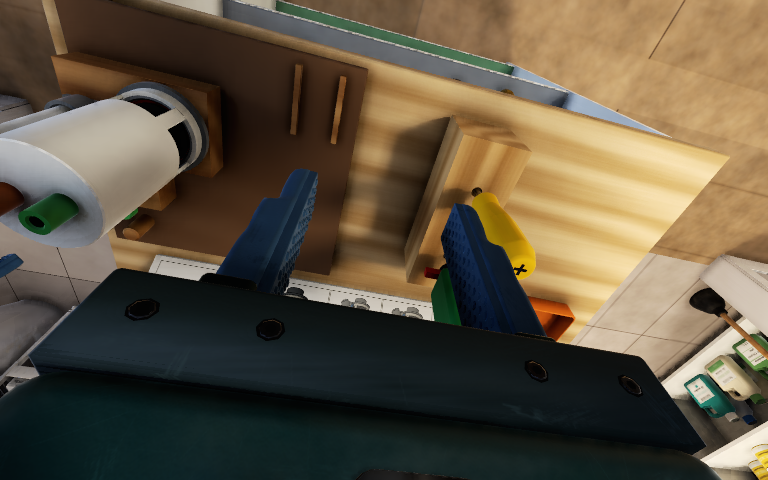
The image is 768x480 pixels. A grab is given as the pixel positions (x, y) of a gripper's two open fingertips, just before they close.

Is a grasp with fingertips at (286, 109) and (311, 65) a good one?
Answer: No

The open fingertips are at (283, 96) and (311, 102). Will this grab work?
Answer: Yes

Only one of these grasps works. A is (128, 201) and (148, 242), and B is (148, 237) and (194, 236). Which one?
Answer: A

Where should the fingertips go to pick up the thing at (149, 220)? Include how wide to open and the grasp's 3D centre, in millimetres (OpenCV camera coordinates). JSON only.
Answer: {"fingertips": [[129, 211], [158, 233]], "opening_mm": 41, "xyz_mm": [-307, -22, 431]}

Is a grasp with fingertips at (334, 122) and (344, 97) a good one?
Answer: No

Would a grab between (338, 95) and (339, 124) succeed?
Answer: No

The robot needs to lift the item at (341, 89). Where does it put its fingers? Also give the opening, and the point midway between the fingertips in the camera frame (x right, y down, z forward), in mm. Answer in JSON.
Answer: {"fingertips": [[325, 107], [352, 113]], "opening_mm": 29, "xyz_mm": [-48, -138, 356]}

